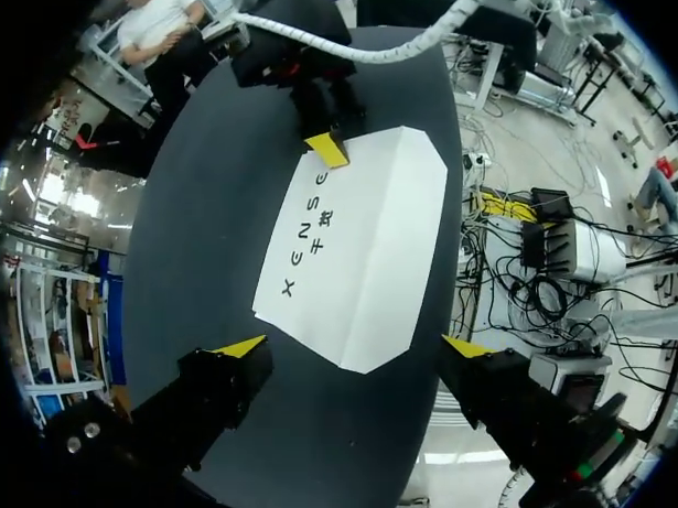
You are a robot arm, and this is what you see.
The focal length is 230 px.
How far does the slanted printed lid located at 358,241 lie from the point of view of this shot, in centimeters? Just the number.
16.8

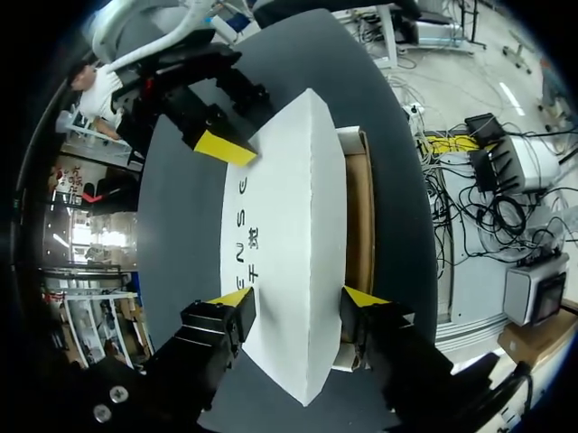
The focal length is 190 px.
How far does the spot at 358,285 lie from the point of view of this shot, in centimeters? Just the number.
15.4

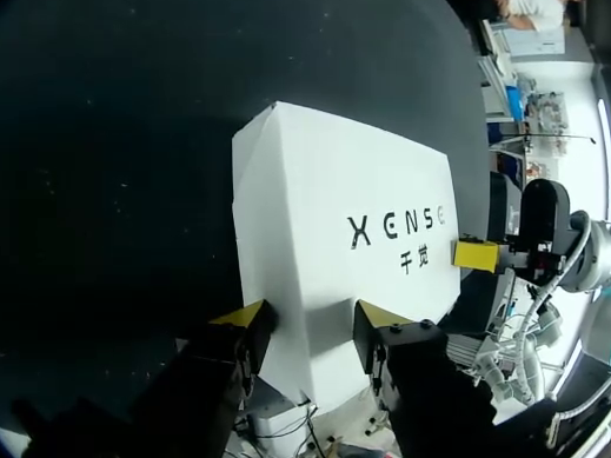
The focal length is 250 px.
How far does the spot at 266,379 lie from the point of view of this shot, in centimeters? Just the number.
13.4

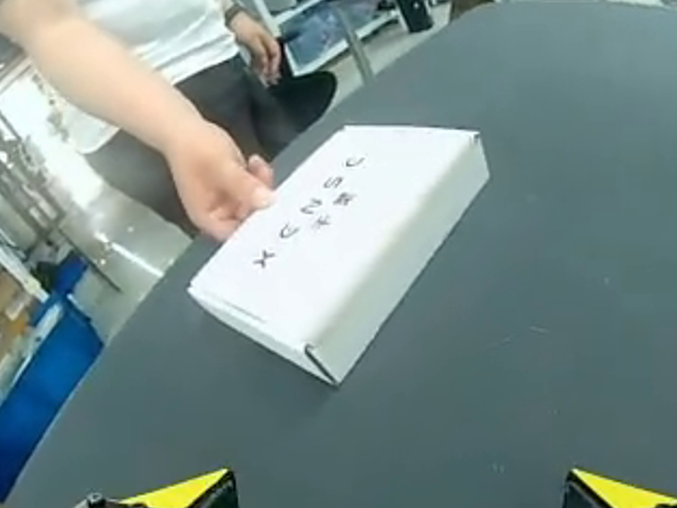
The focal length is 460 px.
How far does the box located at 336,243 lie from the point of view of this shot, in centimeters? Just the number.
30.6

